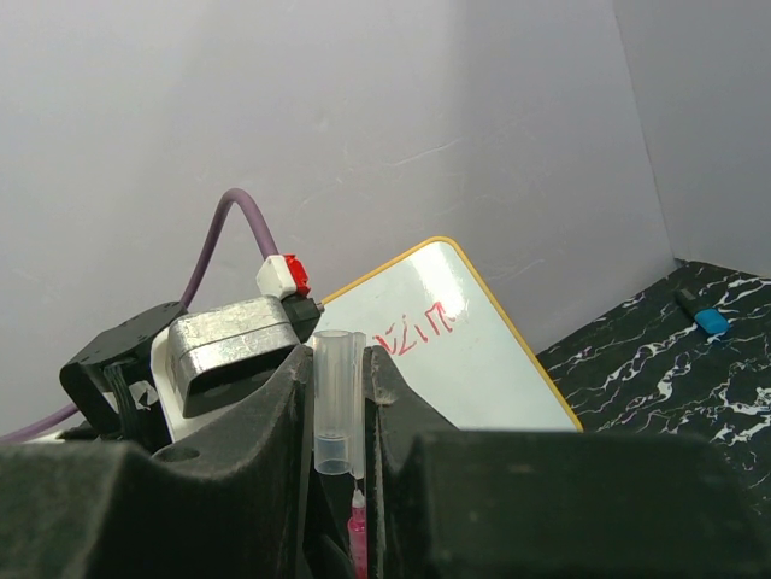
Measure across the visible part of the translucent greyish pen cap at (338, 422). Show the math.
Real size ≈ 3.9 cm
Edges: (338, 331), (338, 474)
Size in pixels = 474 - 331 = 143 px
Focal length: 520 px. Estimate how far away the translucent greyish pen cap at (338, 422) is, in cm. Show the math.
Depth = focal length · real size / size in pixels = 520 · 3.9 / 143 = 14.2 cm
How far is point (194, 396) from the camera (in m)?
0.18
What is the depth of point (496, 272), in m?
0.74
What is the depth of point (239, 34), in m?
0.57
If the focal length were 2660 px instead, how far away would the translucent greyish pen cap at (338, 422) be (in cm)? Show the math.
Depth = focal length · real size / size in pixels = 2660 · 3.9 / 143 = 72.5 cm
